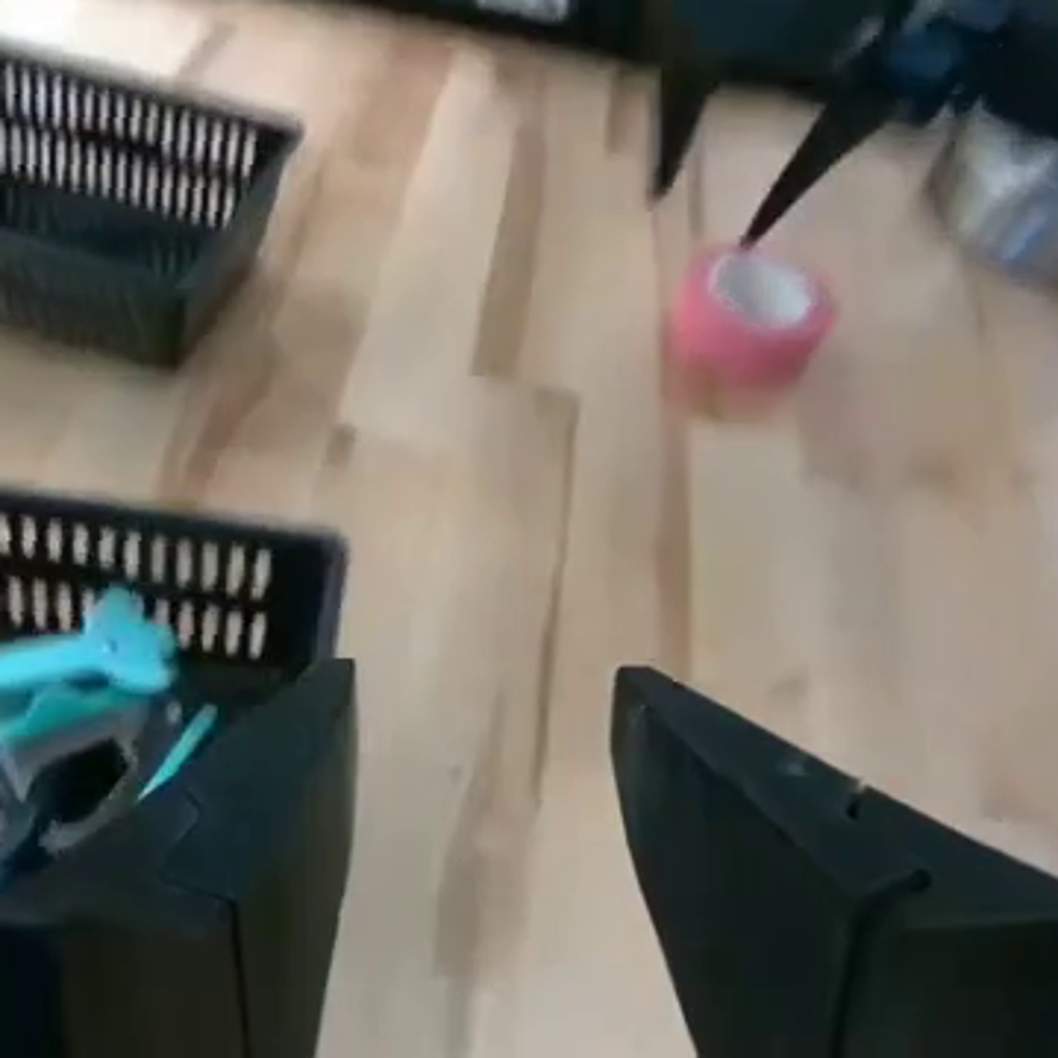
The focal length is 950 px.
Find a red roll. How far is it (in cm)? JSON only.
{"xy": [753, 310], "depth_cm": 40.2}
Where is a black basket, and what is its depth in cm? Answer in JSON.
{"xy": [42, 192], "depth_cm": 40.2}
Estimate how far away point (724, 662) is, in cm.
30.3
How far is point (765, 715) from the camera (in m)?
0.29
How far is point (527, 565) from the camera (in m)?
0.32
